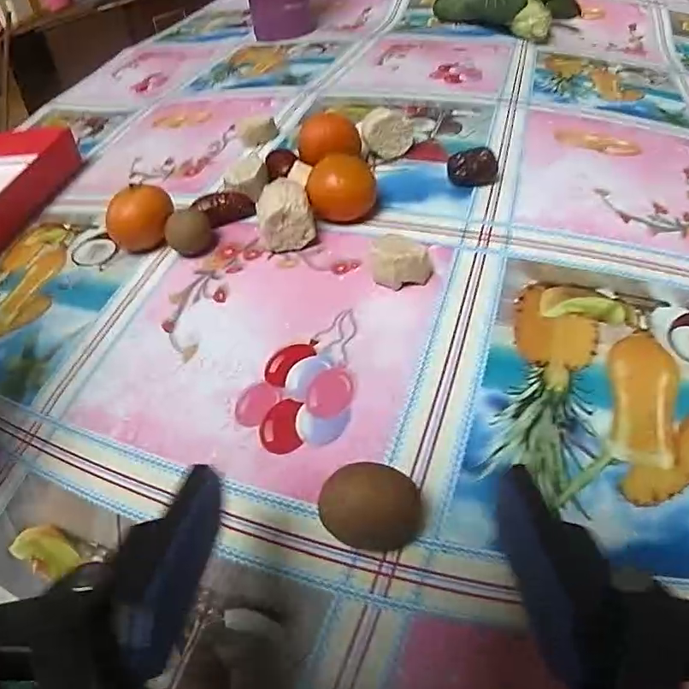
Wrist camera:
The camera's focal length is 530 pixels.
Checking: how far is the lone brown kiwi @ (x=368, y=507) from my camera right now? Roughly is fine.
The lone brown kiwi @ (x=368, y=507) sits about 13 cm away.
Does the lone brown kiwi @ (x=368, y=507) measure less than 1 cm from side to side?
No
